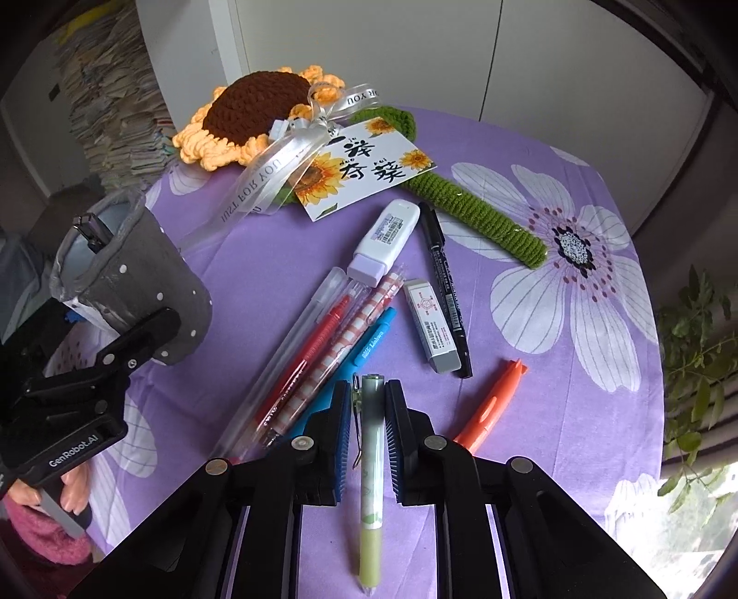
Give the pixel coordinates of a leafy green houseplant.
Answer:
(697, 332)

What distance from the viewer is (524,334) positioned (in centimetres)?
16.8

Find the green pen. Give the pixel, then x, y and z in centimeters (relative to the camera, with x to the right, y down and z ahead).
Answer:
[371,466], at (0.2, 6.6, 11.2)

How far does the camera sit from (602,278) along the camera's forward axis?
0.190 m

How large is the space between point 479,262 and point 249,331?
16.7cm

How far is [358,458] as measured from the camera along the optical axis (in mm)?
135

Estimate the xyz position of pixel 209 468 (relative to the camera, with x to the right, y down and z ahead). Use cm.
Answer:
(-4.5, 4.4, 6.4)

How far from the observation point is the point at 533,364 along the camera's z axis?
159 mm

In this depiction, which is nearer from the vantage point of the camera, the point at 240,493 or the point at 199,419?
the point at 240,493

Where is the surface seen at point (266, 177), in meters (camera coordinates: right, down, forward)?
(-0.074, -0.102, 0.183)

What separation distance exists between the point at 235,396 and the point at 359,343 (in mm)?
80

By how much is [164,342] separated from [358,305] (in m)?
0.116

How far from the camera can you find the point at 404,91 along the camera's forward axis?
0.446 meters

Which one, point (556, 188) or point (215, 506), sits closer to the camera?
point (215, 506)

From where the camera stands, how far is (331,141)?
0.703 feet

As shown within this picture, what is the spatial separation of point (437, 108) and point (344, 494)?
0.643 m

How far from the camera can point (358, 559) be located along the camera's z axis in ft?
0.361

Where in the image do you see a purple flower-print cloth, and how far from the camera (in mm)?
[577, 194], 242 mm

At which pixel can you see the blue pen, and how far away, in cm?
(374,341), 16.0 cm

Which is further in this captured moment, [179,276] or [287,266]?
[287,266]

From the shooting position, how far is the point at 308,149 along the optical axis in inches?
7.37
